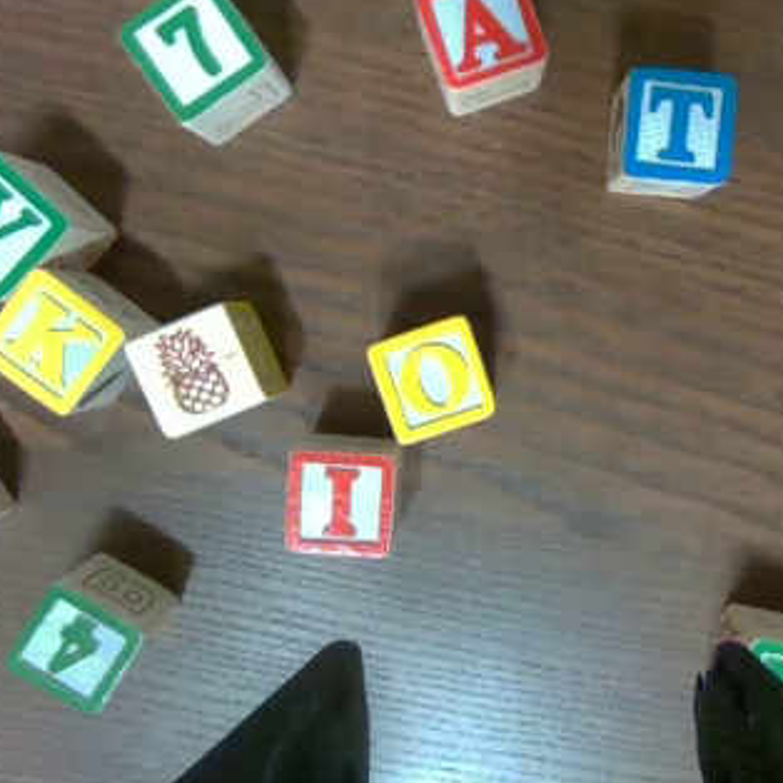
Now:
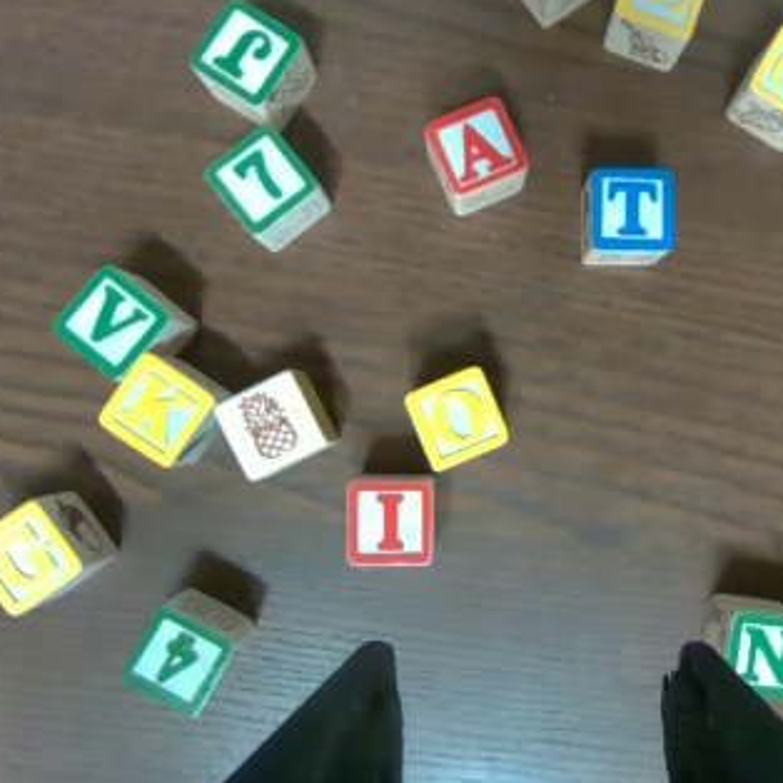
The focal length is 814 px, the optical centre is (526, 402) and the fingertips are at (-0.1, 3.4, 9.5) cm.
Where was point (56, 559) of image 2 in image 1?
out of view
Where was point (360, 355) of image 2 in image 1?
[319, 285]
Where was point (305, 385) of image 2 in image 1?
[245, 321]
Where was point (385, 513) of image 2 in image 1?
[335, 491]
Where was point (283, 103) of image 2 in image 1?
out of view
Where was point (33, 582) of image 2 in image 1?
out of view
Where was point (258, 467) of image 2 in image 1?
[177, 424]
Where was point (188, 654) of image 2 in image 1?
[87, 642]
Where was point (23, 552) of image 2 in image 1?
out of view
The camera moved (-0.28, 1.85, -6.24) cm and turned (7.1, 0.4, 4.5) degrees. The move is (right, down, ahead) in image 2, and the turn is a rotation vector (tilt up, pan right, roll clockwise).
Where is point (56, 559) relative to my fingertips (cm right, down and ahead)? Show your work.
In image 1: out of view, so can't triangulate
Estimated depth ~ 27.8 cm
Right of the camera ~ -16.3 cm
Down from the camera ~ 5.4 cm
From the fingertips = (right, down, depth) - fingertips = (-16.3, 5.4, 27.8) - (-0.1, 3.4, 9.5) = (-16.2, 2.0, 18.3) cm
Between the fingers? no
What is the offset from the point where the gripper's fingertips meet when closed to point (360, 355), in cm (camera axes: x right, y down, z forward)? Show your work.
In image 1: (319, 285)
Lens distortion: small
With the camera's turn undone = (319, 285) rotated by (-7.1, -0.4, -4.5) degrees = (310, 403)
Parallax in x = 310 - 360 = -50 px
Pixels from centre = 310 - 526 = -216 px
Depth = (focal length * move right - pixels from centre * move ahead) / parallax = (814 * (-0.28) - (-216) * (-6.24)) / (-50) = (-227.92 - 1347.84) / (-50) = -1575.76 / (-50) = 31.5 cm
Right of the camera = (x - centre x) * depth / focal length = (360 - 526) * 31.5 / 814 = -6.4 cm
Down from the camera = (y - centre y) * depth / focal length = (355 - 402) * 31.5 / 814 = -1.8 cm
From the fingertips = (right, down, depth) - fingertips = (-6.4, -1.8, 31.5) - (-0.1, 3.4, 9.5) = (-6.3, -5.2, 22.0) cm
Between the fingers? no
